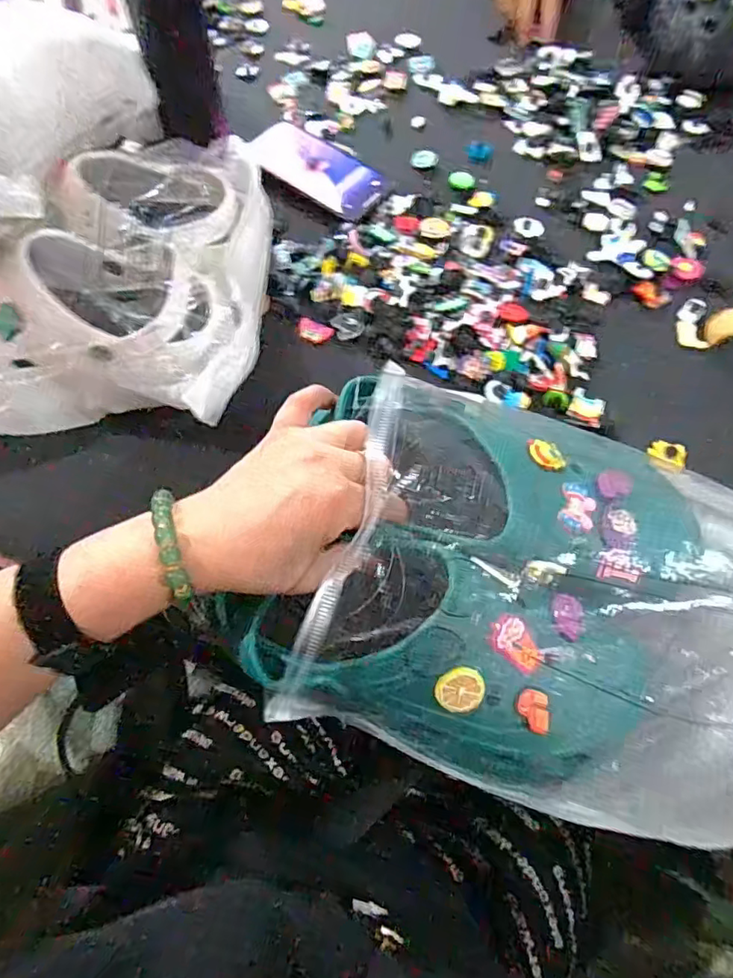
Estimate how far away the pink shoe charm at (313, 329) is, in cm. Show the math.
Edges: (297, 324), (332, 338)
Real span parallel to the image plane ≈ 3.5 cm
Span in the image = √((332 - 297)² + (338 - 324)²) = 38 px
Focal length ≈ 560 px
Distance = focal length · real span / span in the image = 560 · 3.5 / 38 = 51.6 cm
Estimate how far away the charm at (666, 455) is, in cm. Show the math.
Edges: (646, 450), (686, 459)
Real span parallel to the image plane ≈ 3.4 cm
Span in the image = √((686 - 646)² + (459 - 450)²) = 41 px
Distance = focal length · real span / span in the image = 560 · 3.4 / 41 = 46.4 cm
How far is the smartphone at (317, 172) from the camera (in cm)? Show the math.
Edges: (261, 133), (375, 204)
Real span parallel to the image plane ≈ 14.0 cm
Span in the image = √((375 - 261)² + (204 - 133)²) = 134 px
Distance = focal length · real span / span in the image = 560 · 14.0 / 134 = 58.5 cm
